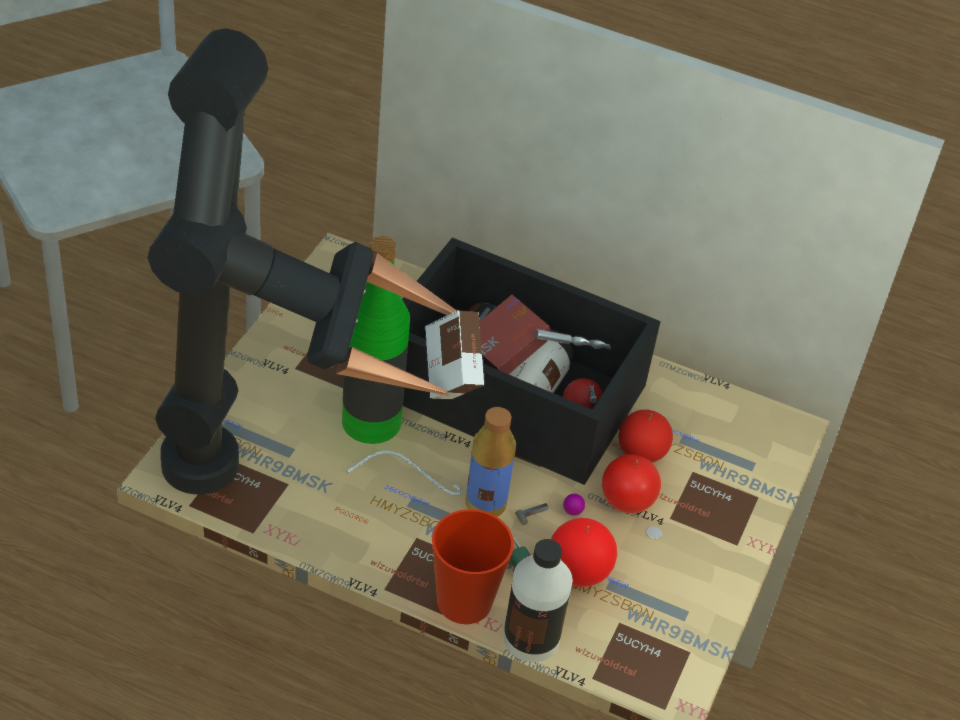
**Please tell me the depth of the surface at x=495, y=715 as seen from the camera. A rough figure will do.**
Roughly 2.8 m

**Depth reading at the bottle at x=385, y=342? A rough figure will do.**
Roughly 2.0 m

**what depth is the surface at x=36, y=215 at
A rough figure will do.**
Roughly 2.8 m

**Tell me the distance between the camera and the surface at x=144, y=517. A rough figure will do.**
Roughly 3.0 m

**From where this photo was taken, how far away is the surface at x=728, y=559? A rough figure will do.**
Roughly 2.0 m

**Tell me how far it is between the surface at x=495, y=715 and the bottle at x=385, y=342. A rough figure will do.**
Roughly 1.0 m

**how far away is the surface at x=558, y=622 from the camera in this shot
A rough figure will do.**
Roughly 1.8 m

